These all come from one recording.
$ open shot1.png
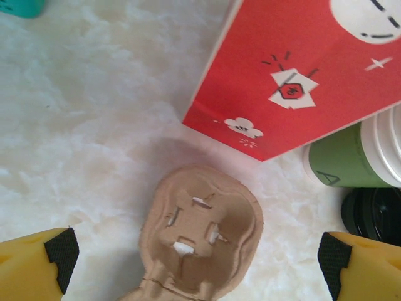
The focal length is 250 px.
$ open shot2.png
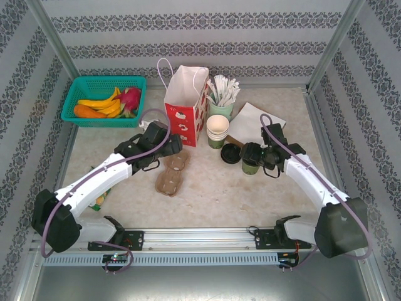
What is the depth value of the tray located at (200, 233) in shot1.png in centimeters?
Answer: 25.6 cm
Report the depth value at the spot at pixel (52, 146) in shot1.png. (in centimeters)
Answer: 24.2 cm
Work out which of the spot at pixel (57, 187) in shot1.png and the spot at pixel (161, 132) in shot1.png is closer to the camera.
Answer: The spot at pixel (57, 187) in shot1.png
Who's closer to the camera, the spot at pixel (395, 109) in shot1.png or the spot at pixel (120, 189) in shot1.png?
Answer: The spot at pixel (395, 109) in shot1.png
